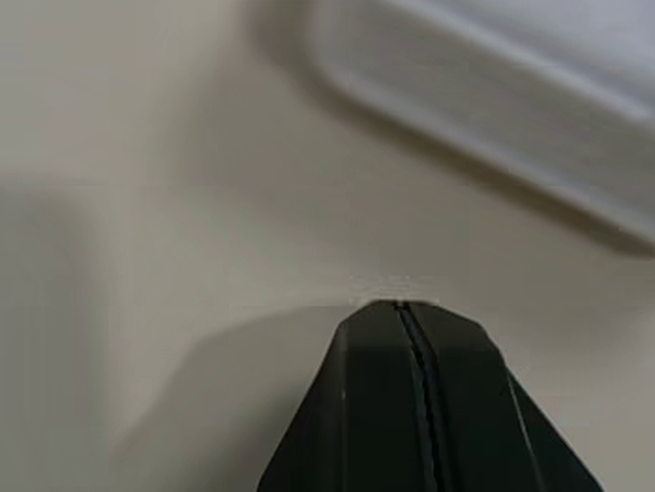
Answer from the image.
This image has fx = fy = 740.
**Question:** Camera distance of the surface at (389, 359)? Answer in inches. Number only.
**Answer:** 2.9

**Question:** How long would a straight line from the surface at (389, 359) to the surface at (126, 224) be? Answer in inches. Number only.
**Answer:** 2.1

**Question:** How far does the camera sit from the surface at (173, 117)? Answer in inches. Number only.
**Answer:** 4.7

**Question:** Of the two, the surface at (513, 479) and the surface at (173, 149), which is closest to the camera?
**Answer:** surface at (513, 479)

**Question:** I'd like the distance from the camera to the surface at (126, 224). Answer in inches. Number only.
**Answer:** 4.3

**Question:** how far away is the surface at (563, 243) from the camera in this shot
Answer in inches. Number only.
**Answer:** 4.6

